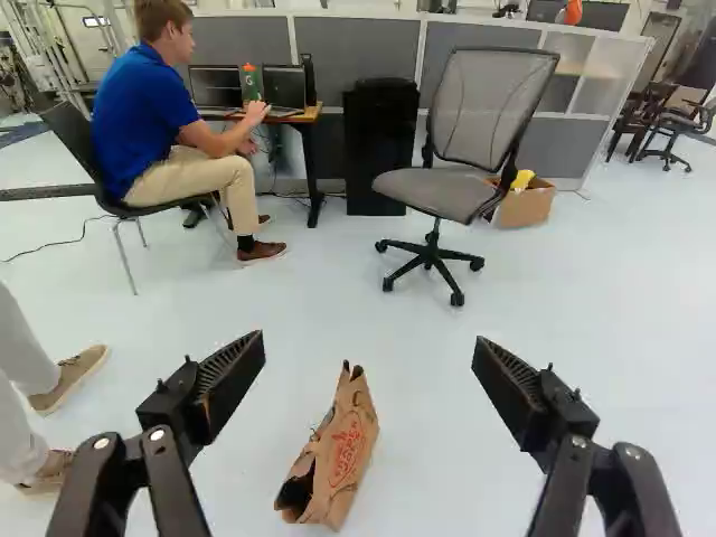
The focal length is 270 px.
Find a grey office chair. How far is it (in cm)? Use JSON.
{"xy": [460, 145], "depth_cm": 127.3}
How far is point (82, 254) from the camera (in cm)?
166.8
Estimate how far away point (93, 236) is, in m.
1.821
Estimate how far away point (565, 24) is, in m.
1.583
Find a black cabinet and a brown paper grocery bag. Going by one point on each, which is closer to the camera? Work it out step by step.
Black cabinet: at (382, 145), depth ≈ 176.6 cm
Brown paper grocery bag: at (341, 452), depth ≈ 70.4 cm
Comparison: 70.4 < 176.6
Closer to the camera: brown paper grocery bag
